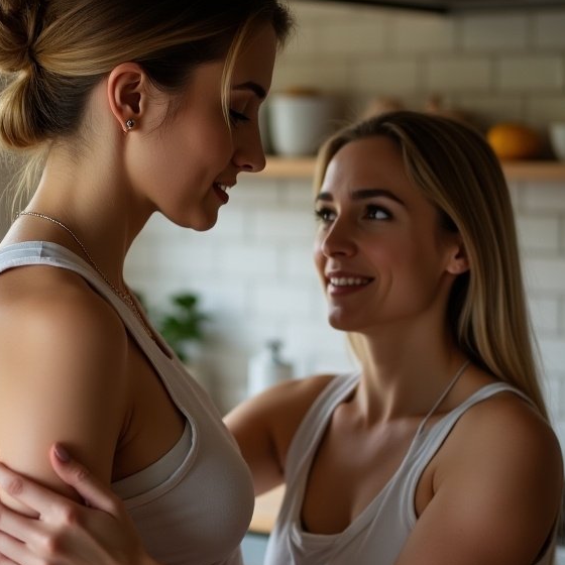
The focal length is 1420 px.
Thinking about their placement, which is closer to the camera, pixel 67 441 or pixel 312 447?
pixel 67 441

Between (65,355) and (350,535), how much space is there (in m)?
0.78

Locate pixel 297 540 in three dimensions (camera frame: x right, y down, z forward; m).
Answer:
(0.02, 0.37, 2.01)

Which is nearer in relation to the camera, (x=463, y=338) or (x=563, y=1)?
(x=463, y=338)

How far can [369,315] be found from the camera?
82.5 inches

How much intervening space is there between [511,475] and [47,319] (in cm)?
72

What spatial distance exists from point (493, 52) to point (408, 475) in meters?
2.00

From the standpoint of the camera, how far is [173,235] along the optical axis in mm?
4322

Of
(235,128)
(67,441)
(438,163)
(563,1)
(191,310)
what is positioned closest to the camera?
(67,441)

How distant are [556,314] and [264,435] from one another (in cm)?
162

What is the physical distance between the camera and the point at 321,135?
3.83 meters

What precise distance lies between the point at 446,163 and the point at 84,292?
857 millimetres

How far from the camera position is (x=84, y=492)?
1.27m

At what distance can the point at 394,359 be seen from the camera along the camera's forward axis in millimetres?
2113

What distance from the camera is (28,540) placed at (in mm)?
1279

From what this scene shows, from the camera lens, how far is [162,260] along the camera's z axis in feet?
14.3

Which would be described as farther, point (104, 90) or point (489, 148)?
point (489, 148)

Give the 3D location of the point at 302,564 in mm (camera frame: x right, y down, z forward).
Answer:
(28, 397, 1992)

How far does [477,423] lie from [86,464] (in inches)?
29.1

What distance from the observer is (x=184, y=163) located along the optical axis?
1.46 metres

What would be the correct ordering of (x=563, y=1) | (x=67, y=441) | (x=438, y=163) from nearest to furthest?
1. (x=67, y=441)
2. (x=438, y=163)
3. (x=563, y=1)

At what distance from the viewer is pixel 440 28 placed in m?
3.77

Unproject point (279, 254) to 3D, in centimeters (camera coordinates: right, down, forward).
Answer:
(-1, -8, 410)
